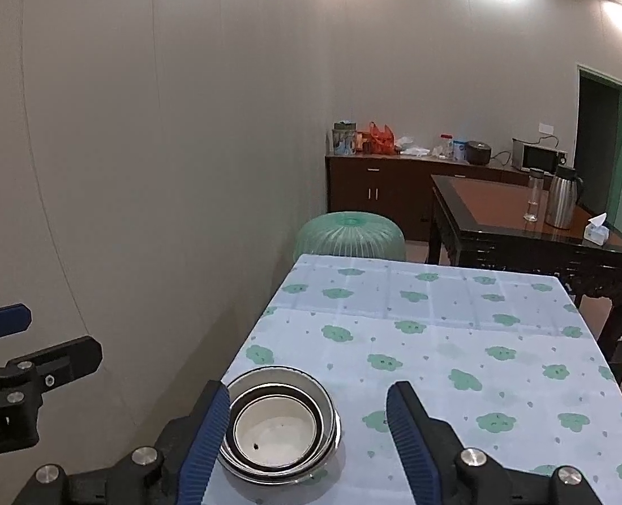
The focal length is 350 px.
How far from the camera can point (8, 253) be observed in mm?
374

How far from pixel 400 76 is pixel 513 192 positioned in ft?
5.852

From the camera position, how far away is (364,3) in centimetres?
264.9

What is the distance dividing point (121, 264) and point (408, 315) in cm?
62.9

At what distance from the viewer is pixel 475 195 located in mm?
1570

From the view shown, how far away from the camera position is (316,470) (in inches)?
13.95

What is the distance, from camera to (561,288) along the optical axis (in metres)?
0.804

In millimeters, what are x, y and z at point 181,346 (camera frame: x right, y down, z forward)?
(-356, 253, 884)

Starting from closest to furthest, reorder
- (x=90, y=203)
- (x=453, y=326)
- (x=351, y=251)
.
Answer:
(x=90, y=203) < (x=453, y=326) < (x=351, y=251)

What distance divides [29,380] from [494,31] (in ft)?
12.310

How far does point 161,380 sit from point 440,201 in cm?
144.4

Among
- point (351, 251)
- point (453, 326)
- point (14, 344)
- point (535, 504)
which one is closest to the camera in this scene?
point (535, 504)

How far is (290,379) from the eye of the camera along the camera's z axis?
447mm

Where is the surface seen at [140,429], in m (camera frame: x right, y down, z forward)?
(-0.408, 0.409, 0.675)

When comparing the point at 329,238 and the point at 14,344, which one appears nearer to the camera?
the point at 14,344

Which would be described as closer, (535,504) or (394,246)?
(535,504)

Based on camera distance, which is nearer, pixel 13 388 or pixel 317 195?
pixel 13 388

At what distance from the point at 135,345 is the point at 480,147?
2.987 meters

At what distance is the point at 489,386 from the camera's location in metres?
0.525

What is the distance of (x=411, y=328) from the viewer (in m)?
0.696

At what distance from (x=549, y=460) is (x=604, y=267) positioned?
1.096 metres

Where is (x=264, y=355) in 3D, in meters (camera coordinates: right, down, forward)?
(-0.088, 0.196, 0.636)

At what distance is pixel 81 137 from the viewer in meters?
0.508
